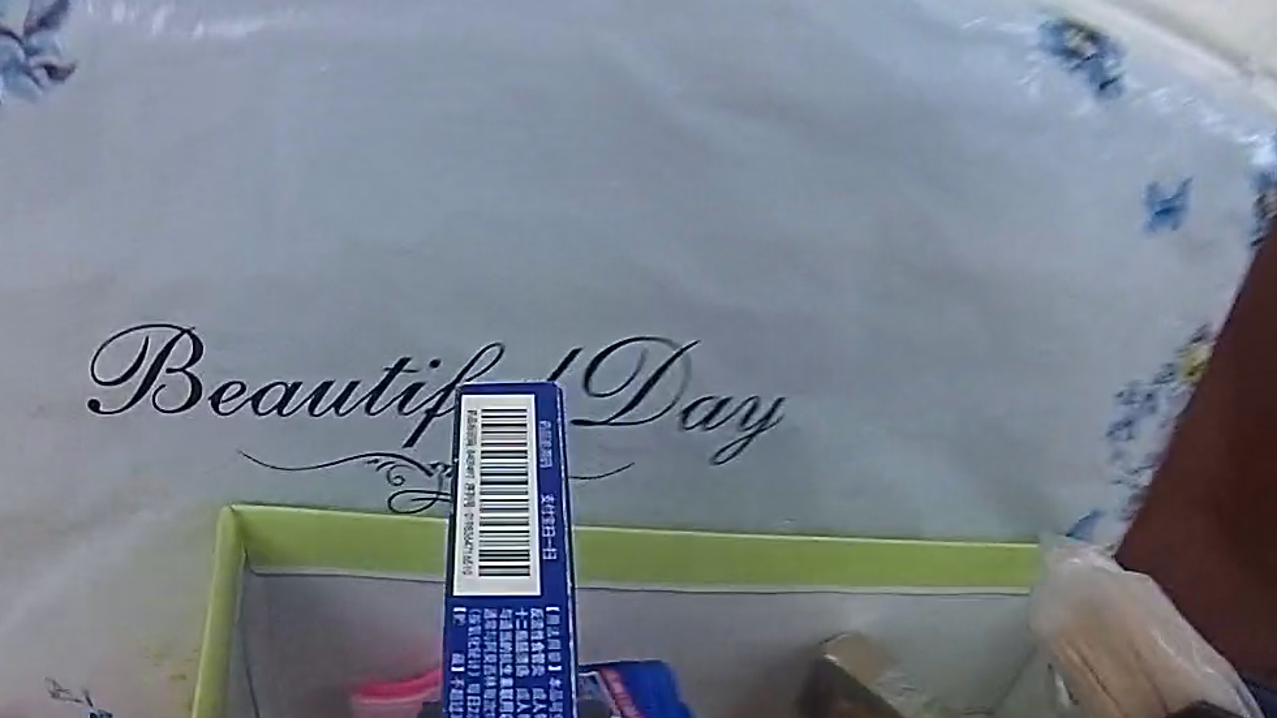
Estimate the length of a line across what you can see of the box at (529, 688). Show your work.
Real span ~ 1.7 cm
Endpoints: (443, 688), (577, 688)
Span in the image = 577 - 443 = 134 px
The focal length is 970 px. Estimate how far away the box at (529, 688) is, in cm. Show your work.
Depth = focal length * real span / span in the image = 970 * 1.7 / 134 = 12.3 cm
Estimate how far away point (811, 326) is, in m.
0.232
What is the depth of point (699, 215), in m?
0.211
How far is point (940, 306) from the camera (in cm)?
23.2
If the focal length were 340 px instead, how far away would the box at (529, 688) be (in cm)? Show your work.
Depth = focal length * real span / span in the image = 340 * 1.7 / 134 = 4.3 cm
